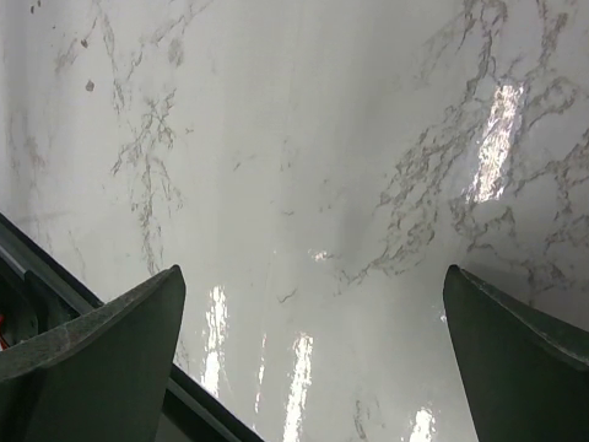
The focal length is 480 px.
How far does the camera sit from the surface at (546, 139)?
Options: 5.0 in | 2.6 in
5.0 in
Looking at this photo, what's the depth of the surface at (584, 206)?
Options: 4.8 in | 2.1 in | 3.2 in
4.8 in
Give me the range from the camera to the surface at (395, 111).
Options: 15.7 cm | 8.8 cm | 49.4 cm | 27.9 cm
15.7 cm
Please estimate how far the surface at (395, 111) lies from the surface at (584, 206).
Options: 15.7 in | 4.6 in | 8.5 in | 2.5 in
2.5 in
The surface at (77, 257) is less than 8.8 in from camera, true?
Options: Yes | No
No
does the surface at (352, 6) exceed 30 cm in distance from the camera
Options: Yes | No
No
